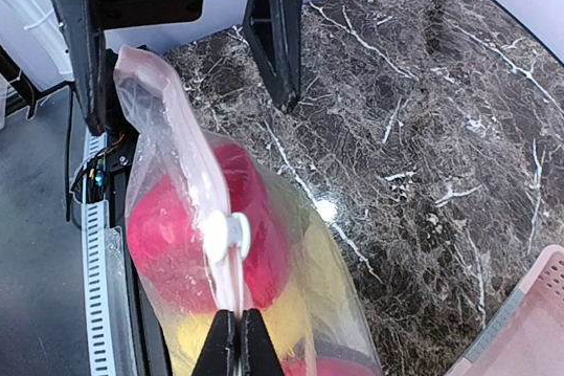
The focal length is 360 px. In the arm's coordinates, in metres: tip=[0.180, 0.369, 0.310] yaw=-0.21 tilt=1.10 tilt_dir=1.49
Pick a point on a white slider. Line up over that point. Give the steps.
White slider: at (226, 236)
Spot straight below the gripper: (308, 358)
Error right in the image ≈ -0.001 m
Error up in the image ≈ 0.025 m
Image right, in the arm's axes = (cos(yaw), sin(yaw)) = (cos(-0.21), sin(-0.21)) = (0.978, -0.208)
Image up, in the arm's axes = (-sin(yaw), cos(yaw)) = (0.208, 0.978)
Move = error right × image right + error up × image up = -0.001 × (0.978, -0.208) + 0.025 × (0.208, 0.978) = (0.004, 0.025) m
Goal = tip + move = (0.180, 0.369) + (0.004, 0.025) = (0.184, 0.394) m
Distance to move = √(0.004² + 0.025²) = 0.025 m
Lined up before the move (within 0.02 m)? 0.025 ≥ 0.02, so no
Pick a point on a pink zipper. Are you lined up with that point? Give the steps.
Pink zipper: at (188, 162)
Spot straight below the gripper: (308, 358)
Error right in the image ≈ -0.016 m
Error up in the image ≈ 0.054 m
Image right, in the arm's axes = (cos(yaw), sin(yaw)) = (cos(-0.21), sin(-0.21)) = (0.978, -0.208)
Image up, in the arm's axes = (-sin(yaw), cos(yaw)) = (0.208, 0.978)
Move = error right × image right + error up × image up = -0.016 × (0.978, -0.208) + 0.054 × (0.208, 0.978) = (-0.004, 0.056) m
Goal = tip + move = (0.180, 0.369) + (-0.004, 0.056) = (0.176, 0.425) m
Distance to move = √((-0.004)² + 0.056²) = 0.056 m
Lined up (within 0.02 m)? 0.056 ≥ 0.02, so no
